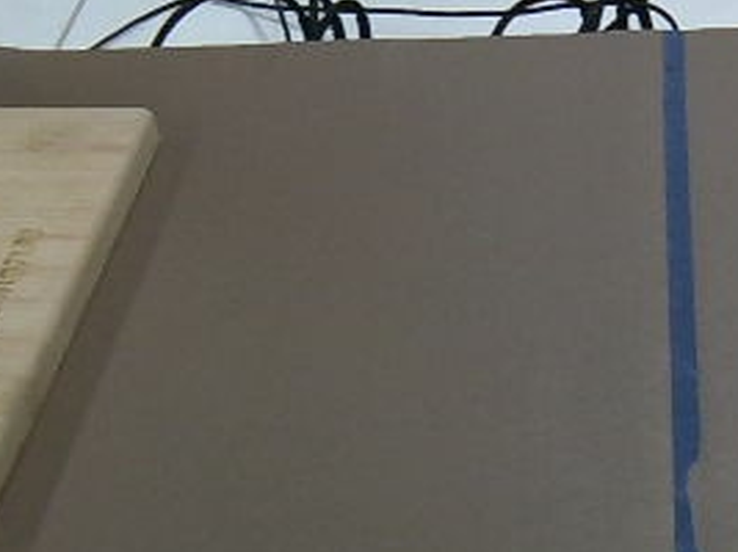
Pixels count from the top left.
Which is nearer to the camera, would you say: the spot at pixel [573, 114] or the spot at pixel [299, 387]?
The spot at pixel [299, 387]
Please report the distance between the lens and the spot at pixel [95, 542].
17.1 inches
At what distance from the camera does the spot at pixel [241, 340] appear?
19.5 inches
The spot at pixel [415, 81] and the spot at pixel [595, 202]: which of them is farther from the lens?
The spot at pixel [415, 81]
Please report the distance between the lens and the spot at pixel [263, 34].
33.6 inches
